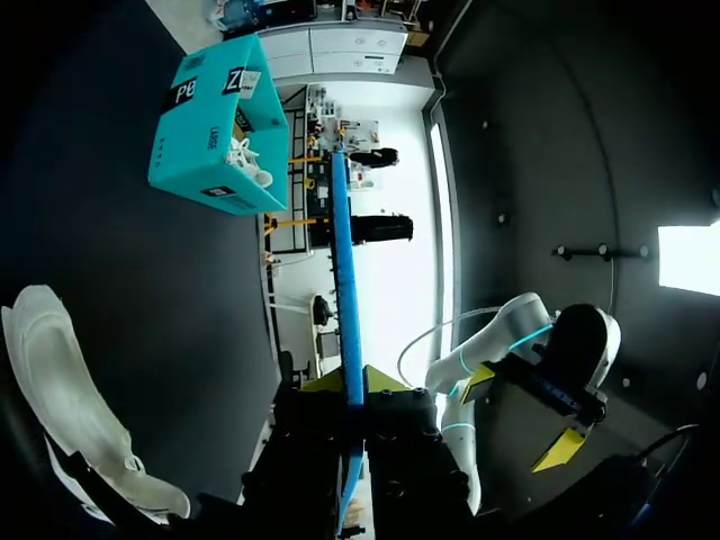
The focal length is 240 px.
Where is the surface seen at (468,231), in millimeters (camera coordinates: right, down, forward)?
(1524, -615, 2984)

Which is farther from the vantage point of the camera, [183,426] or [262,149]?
[262,149]

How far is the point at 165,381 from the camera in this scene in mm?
258

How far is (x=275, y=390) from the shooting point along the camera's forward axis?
0.847m

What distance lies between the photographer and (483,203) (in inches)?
115.18

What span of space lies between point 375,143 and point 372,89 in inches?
33.98

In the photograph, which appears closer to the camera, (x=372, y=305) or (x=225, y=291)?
(x=225, y=291)

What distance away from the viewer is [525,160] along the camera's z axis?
6.882 ft

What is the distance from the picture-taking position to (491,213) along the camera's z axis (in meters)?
2.930

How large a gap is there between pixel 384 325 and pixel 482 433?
276.5 cm

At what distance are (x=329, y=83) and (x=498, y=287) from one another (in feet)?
12.235

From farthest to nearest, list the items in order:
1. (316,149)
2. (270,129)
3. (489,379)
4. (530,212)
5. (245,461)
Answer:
(316,149), (530,212), (270,129), (245,461), (489,379)

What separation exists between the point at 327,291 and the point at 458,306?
1.793 metres

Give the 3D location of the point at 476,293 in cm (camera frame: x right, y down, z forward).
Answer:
(166.9, 24.2, 304.8)

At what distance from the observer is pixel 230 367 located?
1.669 feet

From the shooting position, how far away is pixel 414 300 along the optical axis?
10.925ft

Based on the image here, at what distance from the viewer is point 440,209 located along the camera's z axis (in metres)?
3.113

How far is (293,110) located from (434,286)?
136.87 inches

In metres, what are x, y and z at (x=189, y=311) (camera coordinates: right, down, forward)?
(-0.324, 0.068, 0.372)

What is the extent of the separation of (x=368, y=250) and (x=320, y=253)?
25.49 inches

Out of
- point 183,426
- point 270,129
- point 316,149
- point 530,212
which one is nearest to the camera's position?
point 183,426

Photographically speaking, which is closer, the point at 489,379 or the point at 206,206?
the point at 489,379

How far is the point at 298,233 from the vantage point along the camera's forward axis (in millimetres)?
3045
